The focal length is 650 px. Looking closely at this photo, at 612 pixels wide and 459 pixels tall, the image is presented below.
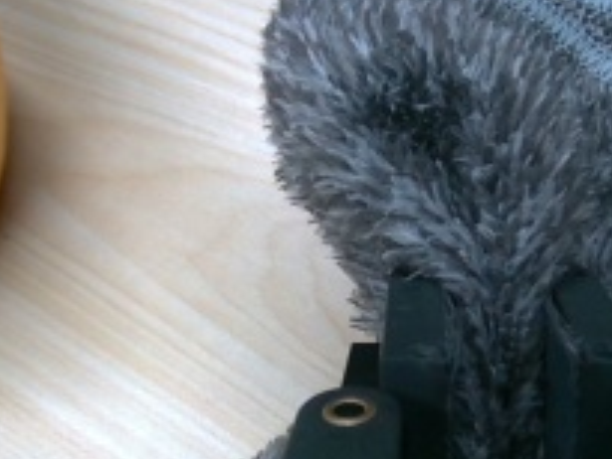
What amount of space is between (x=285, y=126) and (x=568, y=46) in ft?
0.147

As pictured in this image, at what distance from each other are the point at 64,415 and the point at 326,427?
0.415ft

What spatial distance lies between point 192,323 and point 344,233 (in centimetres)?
8.9

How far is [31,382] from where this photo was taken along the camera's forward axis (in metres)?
0.182

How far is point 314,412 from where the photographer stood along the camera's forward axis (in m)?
0.071

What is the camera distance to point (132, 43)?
0.228 metres

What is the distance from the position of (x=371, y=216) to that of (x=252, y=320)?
0.085 metres

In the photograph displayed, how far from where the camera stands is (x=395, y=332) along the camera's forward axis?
0.261 feet

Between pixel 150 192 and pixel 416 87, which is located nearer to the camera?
pixel 416 87

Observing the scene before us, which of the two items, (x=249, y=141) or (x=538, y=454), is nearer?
(x=538, y=454)

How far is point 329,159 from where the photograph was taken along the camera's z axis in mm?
97

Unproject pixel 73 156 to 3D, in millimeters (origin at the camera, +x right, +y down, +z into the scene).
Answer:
(-68, -21, 212)

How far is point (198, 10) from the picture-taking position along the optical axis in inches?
8.93

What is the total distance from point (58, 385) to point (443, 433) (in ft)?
0.437

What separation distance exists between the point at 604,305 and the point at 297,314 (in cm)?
9.9

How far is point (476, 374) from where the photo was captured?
86mm

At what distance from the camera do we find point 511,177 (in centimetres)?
9.1

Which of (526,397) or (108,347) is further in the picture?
(108,347)

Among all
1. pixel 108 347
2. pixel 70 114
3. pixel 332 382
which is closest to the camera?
pixel 332 382

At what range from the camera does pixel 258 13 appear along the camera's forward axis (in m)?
0.219

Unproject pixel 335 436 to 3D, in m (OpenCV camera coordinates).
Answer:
(0.003, 0.021, 0.067)

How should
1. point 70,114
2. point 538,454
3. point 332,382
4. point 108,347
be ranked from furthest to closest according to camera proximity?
point 70,114
point 108,347
point 332,382
point 538,454

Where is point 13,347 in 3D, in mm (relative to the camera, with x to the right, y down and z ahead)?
(-76, 32, 189)
